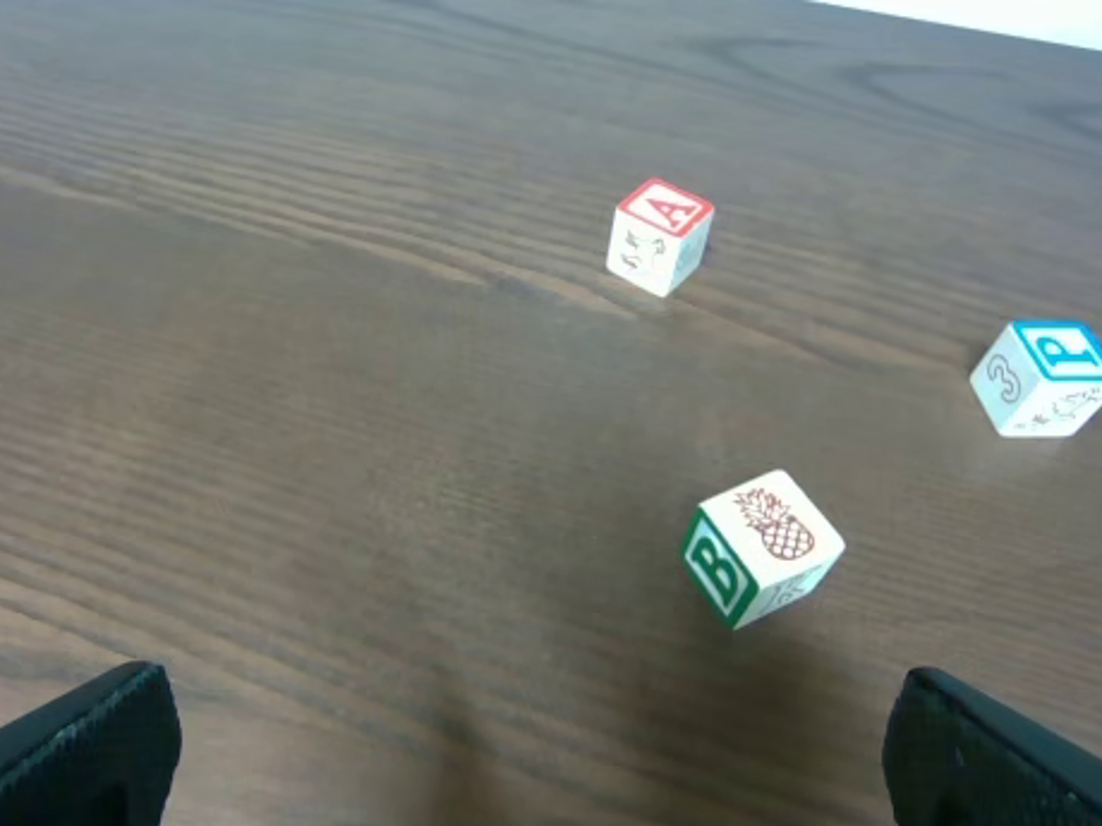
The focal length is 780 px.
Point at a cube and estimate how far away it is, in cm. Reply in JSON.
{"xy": [763, 539], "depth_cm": 21.2}
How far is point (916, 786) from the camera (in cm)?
8.9
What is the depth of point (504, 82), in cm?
41.9
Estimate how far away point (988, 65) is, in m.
0.47
